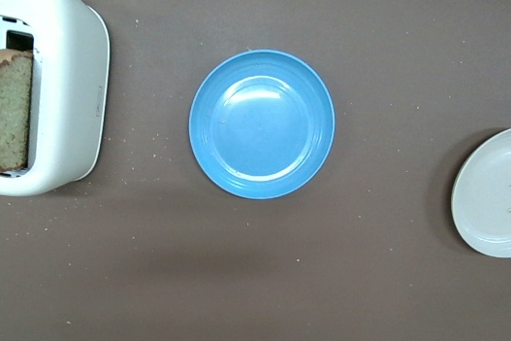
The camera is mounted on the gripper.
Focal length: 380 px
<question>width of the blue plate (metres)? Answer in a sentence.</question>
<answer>I'd put it at 0.197 metres.</answer>
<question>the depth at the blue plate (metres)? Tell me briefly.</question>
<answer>Maybe 0.523 metres.</answer>
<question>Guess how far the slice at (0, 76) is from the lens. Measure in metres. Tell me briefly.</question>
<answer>0.305 metres or so.</answer>
